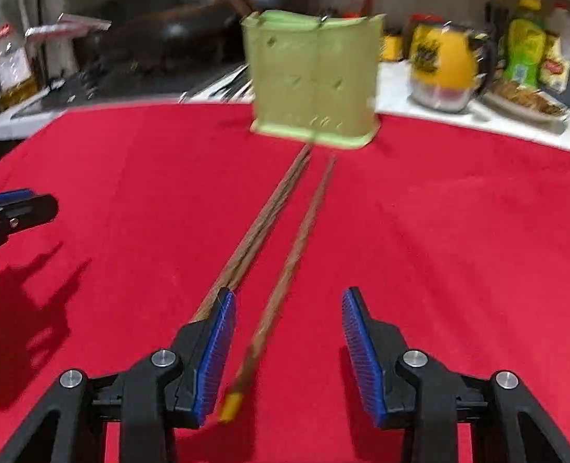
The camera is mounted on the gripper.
[request] Farther one, the spot at pixel column 469, row 215 or the spot at pixel column 53, row 316?
[reply] The spot at pixel column 469, row 215 is farther.
[request] Farther one, the spot at pixel column 149, row 71 or the spot at pixel column 438, row 370?
[reply] The spot at pixel column 149, row 71 is farther.
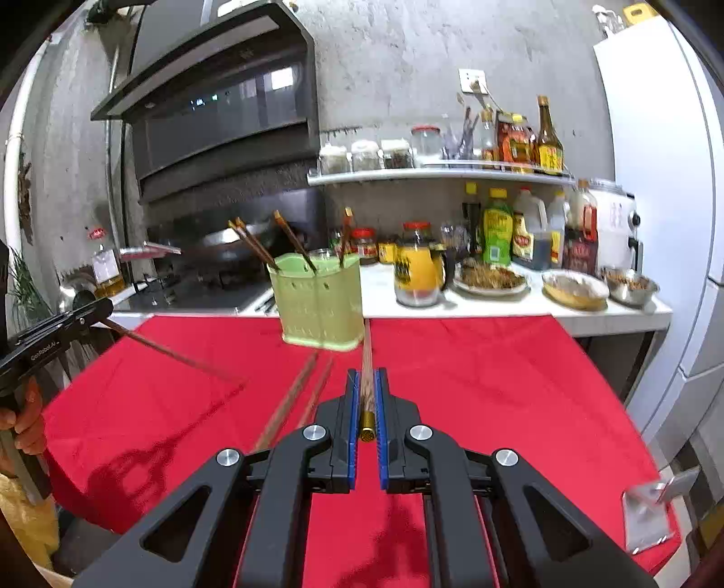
[request] Farther one, the spot at pixel column 217, row 419 or the spot at pixel column 190, row 305?
[reply] The spot at pixel column 190, row 305 is farther.
[request] Farther one, the spot at pixel column 507, row 226 or the spot at pixel column 216, row 250?
[reply] The spot at pixel column 507, row 226 is farther.
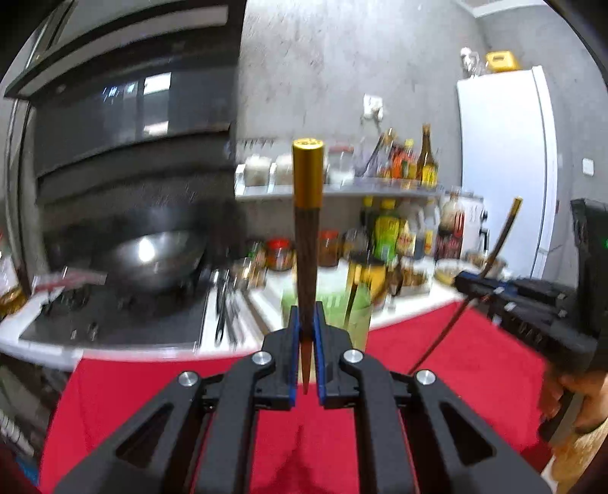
[request] Farther one, the spot at pixel column 327, row 225 or the spot at pixel column 184, row 125?
[reply] The spot at pixel column 327, row 225 is farther.
[request] Farther one, the spot at pixel column 159, row 254 or the spot at pixel column 391, row 182?
[reply] The spot at pixel column 391, row 182 is farther.
